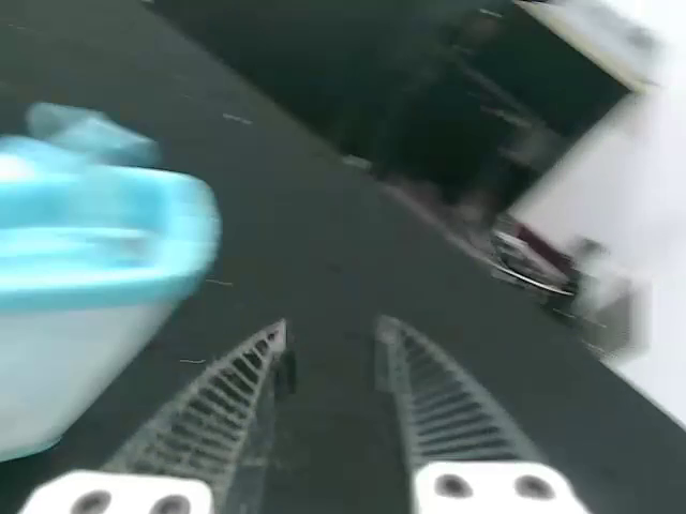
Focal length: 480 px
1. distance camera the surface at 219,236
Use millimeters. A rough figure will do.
336 millimetres
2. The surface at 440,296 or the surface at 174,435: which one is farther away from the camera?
The surface at 440,296
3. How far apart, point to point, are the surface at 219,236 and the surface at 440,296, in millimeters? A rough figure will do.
179 millimetres
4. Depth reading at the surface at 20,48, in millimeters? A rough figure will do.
353 millimetres
